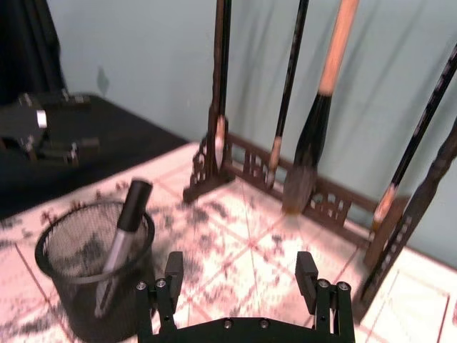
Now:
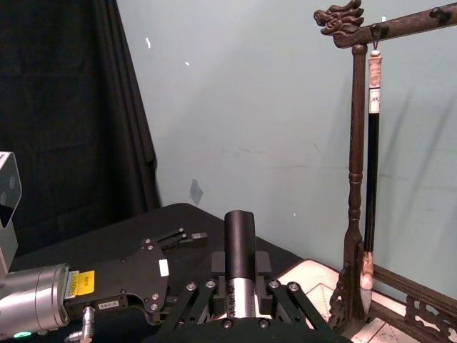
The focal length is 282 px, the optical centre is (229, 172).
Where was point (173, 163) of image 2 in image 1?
[78, 49]
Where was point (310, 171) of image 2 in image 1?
[201, 60]
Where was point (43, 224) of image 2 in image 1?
out of view
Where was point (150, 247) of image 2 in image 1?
[30, 104]
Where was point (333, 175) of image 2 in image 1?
hidden
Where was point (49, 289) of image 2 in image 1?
out of view
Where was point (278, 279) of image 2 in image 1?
[167, 154]
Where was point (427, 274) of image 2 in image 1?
hidden
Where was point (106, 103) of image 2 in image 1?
out of view
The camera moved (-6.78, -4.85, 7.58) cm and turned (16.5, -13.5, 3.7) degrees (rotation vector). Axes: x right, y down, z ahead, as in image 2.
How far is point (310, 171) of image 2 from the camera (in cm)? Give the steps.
Same point in image 1: (201, 60)
Lens distortion: small
Corrected for the turn = (201, 60) rotated by (-16.5, 13.5, -3.7) degrees = (264, 146)
Disparity in x = 264 - 310 = -46 px
Pixels from centre = 264 - 229 = 35 px
Depth = (focal length * move right - pixels from centre * move ahead) / disparity = (282 * (-6.78) - 35 * 7.58) / (-46) = (-1911.96 - 265.3) / (-46) = -2177.26 / (-46) = 47.3 cm
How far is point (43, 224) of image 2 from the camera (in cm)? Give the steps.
Same point in image 1: out of view, so can't triangulate
Depth: about 82.1 cm
